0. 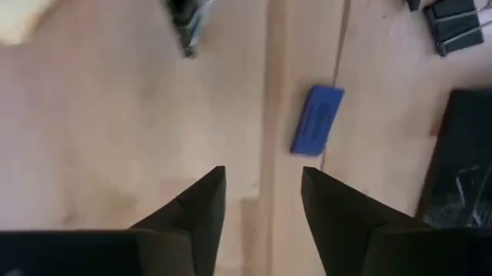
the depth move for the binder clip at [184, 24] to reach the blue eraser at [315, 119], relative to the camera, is farther
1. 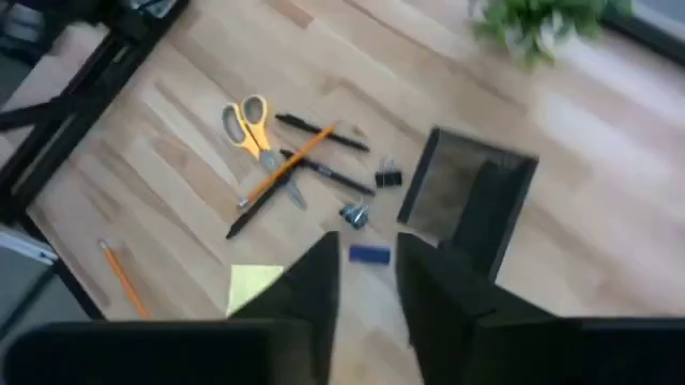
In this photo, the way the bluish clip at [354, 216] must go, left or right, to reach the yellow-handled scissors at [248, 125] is left.
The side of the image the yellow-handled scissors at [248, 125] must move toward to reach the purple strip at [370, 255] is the right.
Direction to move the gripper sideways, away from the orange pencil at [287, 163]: right.
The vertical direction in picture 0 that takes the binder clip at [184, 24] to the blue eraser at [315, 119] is down.
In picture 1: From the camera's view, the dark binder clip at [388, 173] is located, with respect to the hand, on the right.
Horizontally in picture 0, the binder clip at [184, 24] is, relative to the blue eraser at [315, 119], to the left.
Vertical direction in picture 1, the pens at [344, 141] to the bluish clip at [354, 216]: down.
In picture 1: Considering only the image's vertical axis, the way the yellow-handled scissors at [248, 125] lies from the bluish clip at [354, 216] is up.
